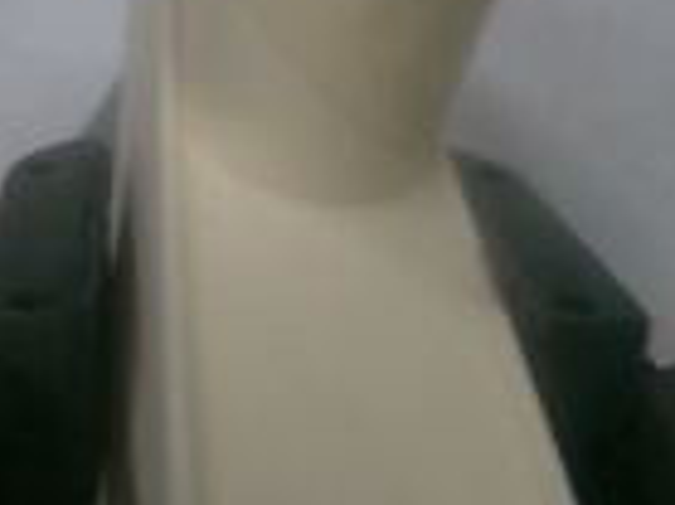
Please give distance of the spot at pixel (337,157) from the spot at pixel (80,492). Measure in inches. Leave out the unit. 1.4
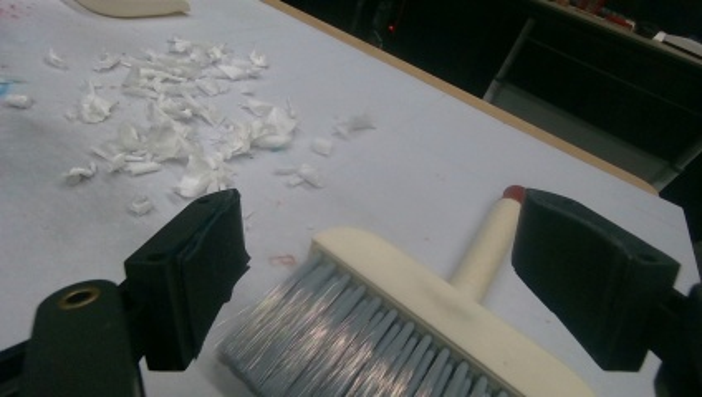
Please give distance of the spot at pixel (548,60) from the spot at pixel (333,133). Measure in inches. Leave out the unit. 58.9
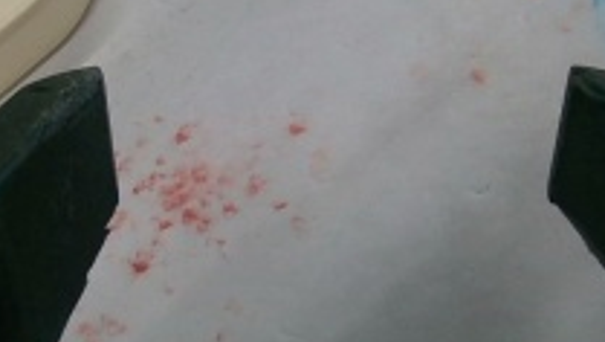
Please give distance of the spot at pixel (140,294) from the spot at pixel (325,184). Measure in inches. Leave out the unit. 2.0
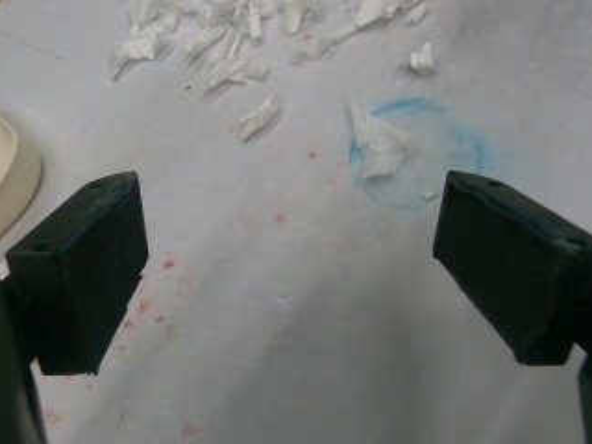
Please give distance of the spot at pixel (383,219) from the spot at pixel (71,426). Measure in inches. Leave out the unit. 5.0
